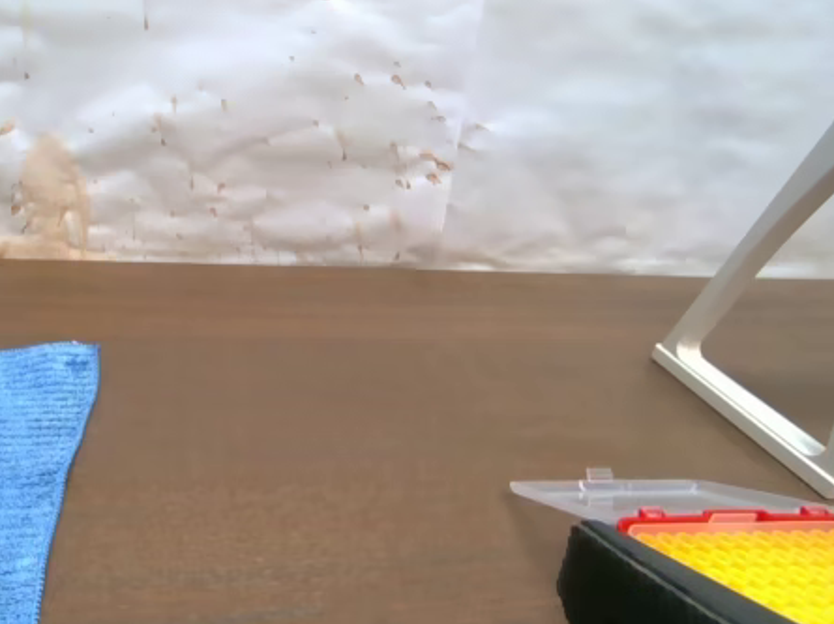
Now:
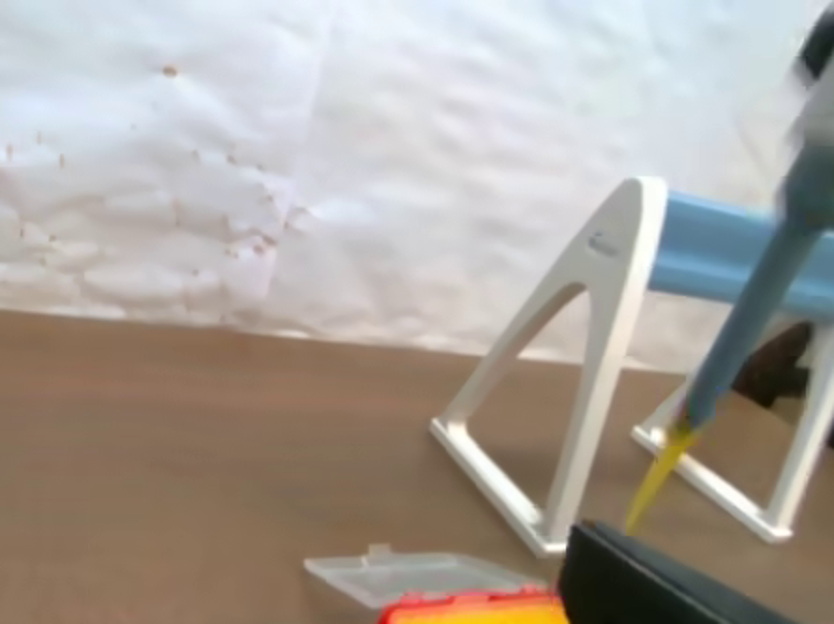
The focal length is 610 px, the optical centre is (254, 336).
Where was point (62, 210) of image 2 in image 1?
[228, 157]
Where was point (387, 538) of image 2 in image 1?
[608, 464]
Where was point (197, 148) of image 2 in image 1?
[359, 72]
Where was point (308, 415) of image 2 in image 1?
[503, 346]
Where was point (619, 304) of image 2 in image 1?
out of view
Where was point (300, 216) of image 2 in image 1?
[476, 134]
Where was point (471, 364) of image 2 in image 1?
[694, 285]
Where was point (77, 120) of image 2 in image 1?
[236, 61]
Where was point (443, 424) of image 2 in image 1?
[670, 349]
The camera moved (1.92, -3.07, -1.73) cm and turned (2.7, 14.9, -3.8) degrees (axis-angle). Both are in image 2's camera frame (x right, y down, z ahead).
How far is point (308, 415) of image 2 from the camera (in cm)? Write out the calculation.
In image 1: (503, 346)
Lens distortion: small
Without the rotation = (503, 346) rotated by (-2.7, -14.9, 3.8) degrees = (331, 384)
Disparity in y = 384 − 415 = -31 px
Pixels from centre = 384 − 336 = 48 px
Depth = (focal length × move down − pixels from centre × move ahead) ÷ disparity = (610 × (-3.07) − 48 × (-1.73)) ÷ (-31) = (-1872.7 − (-83.04)) ÷ (-31) = -1789.66 ÷ (-31) = 57.7 cm
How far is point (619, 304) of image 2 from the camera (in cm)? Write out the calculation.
In image 1: out of view, so can't triangulate
Depth by eye ≈ 42.0 cm
